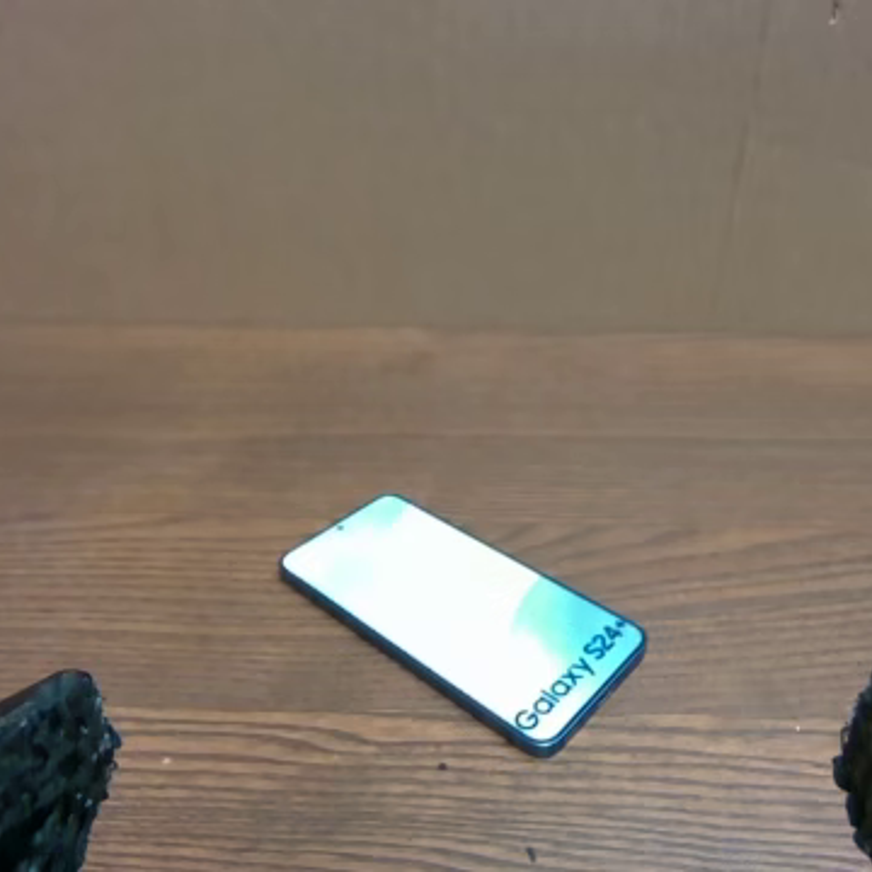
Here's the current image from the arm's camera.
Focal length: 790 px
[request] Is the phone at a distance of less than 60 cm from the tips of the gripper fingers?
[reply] Yes
